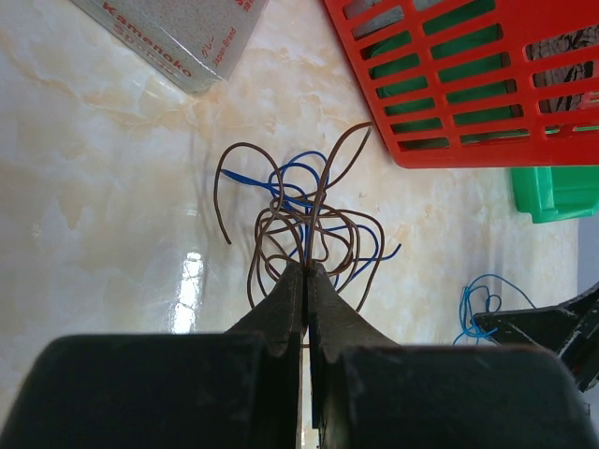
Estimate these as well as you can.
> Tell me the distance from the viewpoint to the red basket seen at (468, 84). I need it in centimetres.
21.3 cm
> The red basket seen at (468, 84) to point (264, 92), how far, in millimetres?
121 mm
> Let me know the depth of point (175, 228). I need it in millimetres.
185 mm
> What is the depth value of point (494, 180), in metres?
0.439 m
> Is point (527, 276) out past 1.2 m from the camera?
no
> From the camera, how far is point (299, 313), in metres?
0.094 m
